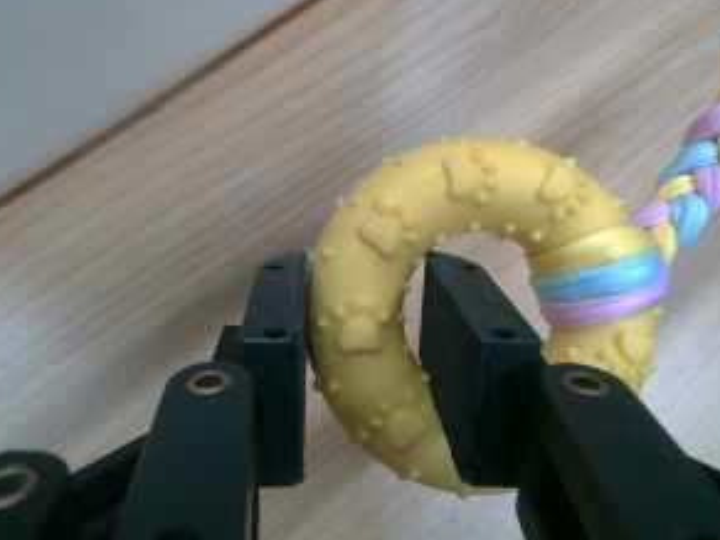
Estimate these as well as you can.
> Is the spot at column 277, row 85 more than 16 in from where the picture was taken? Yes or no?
No
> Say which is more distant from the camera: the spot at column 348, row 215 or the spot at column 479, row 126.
The spot at column 479, row 126
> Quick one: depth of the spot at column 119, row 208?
7 in
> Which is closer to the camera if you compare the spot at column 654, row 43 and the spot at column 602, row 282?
The spot at column 602, row 282
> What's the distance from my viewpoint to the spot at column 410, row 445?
4 in
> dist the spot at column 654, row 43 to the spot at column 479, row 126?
3 in
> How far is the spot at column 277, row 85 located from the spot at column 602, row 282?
5 in
